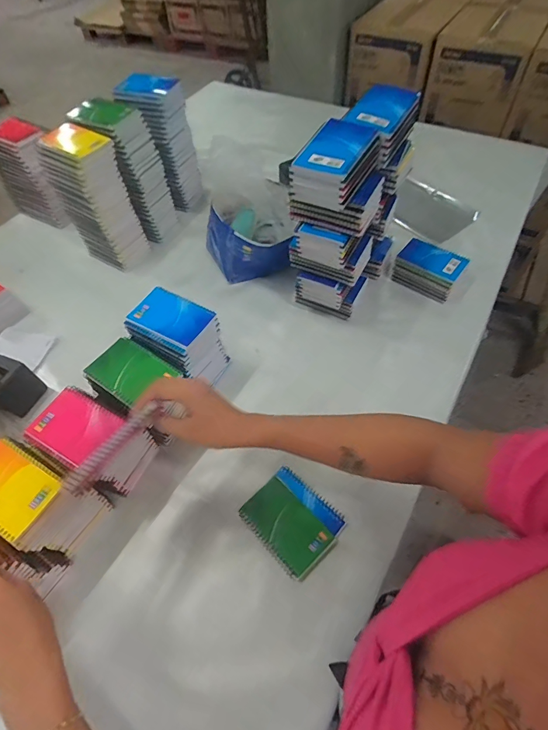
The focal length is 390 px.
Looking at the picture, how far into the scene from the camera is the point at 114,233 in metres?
0.897

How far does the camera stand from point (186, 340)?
2.070 ft

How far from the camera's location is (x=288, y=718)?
1.616 ft

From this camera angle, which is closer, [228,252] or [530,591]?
[530,591]

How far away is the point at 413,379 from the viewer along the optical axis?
841 millimetres

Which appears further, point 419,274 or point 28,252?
point 28,252

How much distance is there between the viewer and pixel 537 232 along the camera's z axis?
71.82 inches

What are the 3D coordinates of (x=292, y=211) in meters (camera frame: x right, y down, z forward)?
(0.032, -0.262, 0.673)

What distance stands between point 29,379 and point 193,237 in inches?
20.57

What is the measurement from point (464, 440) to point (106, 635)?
54.2 centimetres

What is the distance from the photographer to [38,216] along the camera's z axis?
3.605 feet

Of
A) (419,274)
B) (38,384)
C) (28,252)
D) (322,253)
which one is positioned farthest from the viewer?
(28,252)

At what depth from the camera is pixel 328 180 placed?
0.565 m

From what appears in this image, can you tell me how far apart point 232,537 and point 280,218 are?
0.683m

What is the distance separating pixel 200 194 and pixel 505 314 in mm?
1748

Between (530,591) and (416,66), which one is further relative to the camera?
(416,66)

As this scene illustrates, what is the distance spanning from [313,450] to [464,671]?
25.0 cm

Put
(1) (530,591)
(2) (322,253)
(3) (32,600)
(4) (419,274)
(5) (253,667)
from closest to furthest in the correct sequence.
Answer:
(1) (530,591) < (3) (32,600) < (5) (253,667) < (2) (322,253) < (4) (419,274)

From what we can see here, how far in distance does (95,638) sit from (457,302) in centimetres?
93.2

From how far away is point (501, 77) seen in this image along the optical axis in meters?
1.382

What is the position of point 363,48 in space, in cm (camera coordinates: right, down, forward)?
(31.3, -110.6, 137.8)

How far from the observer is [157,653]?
542mm

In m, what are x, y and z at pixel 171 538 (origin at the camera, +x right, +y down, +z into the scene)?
(-0.159, 0.269, 0.612)
